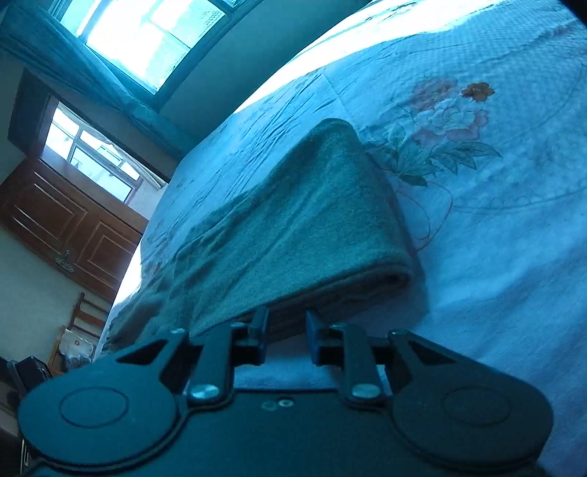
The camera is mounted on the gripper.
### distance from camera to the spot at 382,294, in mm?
141 millimeters

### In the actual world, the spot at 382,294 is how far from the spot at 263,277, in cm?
9.5 centimeters

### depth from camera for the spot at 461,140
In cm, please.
15.0 centimeters

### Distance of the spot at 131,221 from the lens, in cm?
232.2 centimeters

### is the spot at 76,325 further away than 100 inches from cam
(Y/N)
N

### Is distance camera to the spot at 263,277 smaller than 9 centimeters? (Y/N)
N

